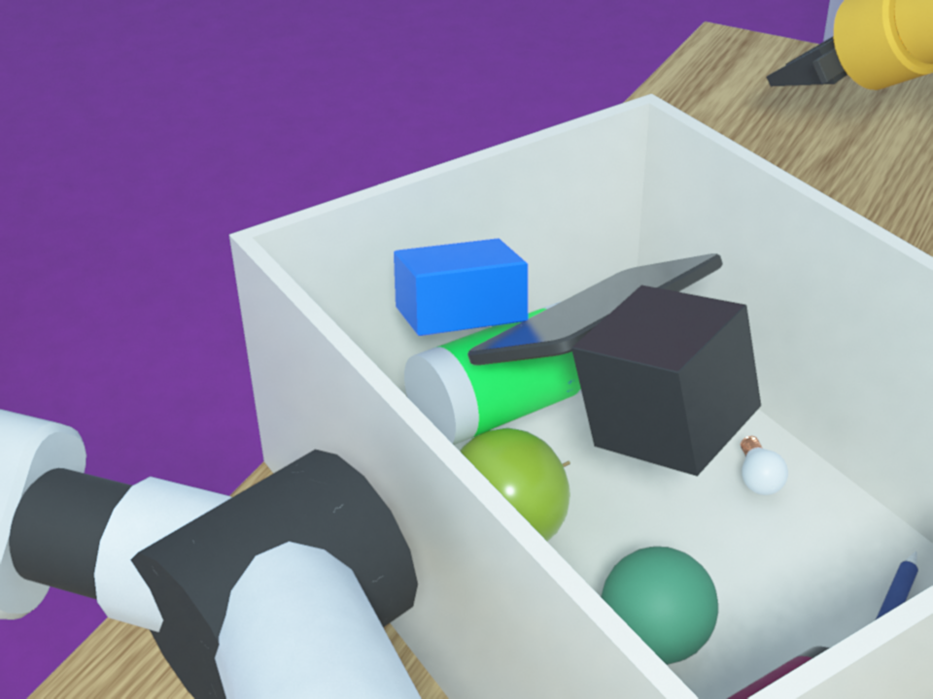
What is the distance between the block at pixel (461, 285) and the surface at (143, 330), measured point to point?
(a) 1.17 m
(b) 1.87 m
b
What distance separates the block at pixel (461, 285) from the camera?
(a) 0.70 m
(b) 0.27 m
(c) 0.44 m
a
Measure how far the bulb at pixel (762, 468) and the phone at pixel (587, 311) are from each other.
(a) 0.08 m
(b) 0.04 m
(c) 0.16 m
c
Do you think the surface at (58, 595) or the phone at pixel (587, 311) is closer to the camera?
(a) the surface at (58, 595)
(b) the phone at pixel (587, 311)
b
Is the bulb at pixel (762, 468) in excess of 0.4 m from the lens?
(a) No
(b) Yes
b
